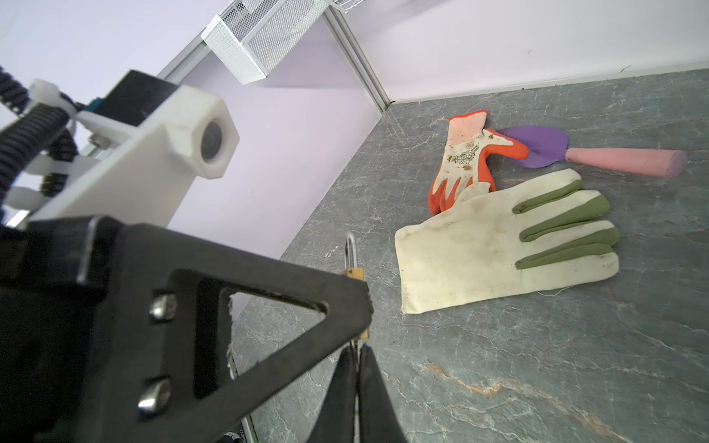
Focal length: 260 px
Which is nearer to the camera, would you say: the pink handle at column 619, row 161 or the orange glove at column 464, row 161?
pink handle
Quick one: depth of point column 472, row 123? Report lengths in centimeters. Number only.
46.2
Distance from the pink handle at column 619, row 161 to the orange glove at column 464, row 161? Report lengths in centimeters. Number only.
18.2
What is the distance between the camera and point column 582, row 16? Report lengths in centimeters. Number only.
36.2
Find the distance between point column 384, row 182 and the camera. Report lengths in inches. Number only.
21.9
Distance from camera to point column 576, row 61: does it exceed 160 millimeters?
yep
